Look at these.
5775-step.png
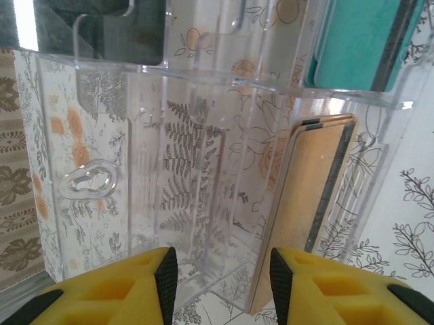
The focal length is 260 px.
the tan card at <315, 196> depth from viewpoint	0.113m.
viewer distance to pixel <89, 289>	0.065m.
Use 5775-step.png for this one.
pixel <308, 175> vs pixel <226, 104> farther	Pixel <226, 104>.
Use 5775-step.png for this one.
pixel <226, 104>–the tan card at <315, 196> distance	0.078m.
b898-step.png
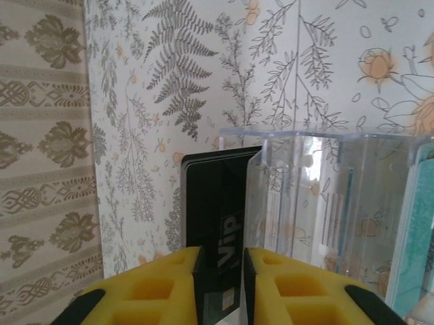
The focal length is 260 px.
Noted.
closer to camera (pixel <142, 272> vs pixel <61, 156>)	Pixel <142, 272>.
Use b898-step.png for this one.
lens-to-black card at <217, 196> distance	0.117m.
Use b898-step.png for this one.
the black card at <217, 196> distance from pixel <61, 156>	0.356m.
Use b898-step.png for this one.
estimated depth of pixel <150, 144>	0.304m.
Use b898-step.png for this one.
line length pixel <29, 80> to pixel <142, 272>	0.378m.
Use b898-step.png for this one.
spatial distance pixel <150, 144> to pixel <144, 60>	0.093m.
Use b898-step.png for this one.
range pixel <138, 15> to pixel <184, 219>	0.263m.
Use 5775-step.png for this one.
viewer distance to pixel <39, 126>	0.335m.
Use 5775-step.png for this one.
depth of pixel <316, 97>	0.084m.
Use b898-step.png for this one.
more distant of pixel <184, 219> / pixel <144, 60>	Pixel <144, 60>.
